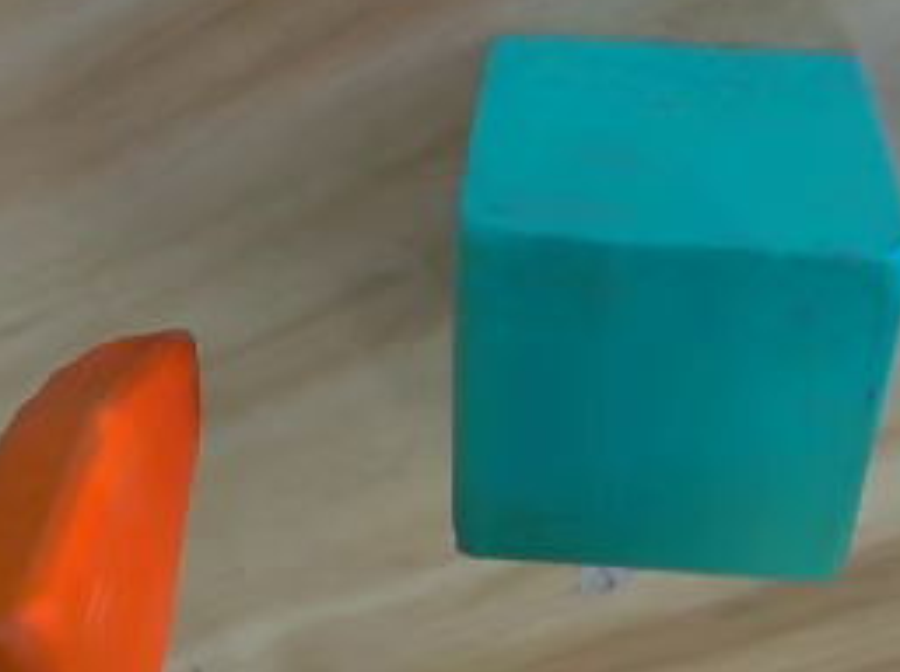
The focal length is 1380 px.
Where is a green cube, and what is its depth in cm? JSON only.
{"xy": [670, 306], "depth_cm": 12.1}
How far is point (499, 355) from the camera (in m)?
0.125
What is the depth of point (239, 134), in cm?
16.0
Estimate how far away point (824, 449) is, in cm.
12.9
